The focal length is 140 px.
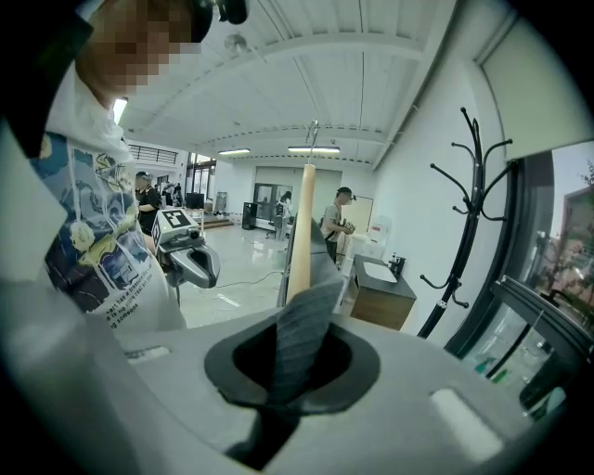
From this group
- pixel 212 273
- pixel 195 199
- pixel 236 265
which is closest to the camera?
pixel 212 273

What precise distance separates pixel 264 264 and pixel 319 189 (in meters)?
2.898

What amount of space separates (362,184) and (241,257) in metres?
3.728

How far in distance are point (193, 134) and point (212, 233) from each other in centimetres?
290.4

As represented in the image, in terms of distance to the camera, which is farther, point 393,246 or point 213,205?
point 213,205

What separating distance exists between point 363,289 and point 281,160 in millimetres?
4606

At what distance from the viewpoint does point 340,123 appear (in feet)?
7.019

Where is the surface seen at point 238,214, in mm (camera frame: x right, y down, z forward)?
(-2206, -869, 4969)

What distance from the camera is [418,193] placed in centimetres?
118.3

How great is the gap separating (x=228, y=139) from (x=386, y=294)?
4.730 m

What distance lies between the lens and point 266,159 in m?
4.408

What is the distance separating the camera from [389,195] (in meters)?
2.226

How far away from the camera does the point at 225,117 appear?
2159 millimetres

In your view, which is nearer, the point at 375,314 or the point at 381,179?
the point at 375,314

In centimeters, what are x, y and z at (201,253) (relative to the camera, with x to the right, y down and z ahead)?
(-20.0, 3.3, 25.7)

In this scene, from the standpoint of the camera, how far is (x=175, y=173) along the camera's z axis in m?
4.299

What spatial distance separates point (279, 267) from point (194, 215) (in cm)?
336.9

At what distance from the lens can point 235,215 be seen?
5.006m

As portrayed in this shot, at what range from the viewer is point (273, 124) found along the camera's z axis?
2.493 metres

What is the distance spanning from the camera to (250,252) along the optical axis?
9.786 feet

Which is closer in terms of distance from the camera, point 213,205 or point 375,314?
point 375,314

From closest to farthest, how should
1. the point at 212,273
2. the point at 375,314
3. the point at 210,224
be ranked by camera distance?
the point at 212,273
the point at 375,314
the point at 210,224

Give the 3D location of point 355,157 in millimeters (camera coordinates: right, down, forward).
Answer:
(1611, -2285, 3476)
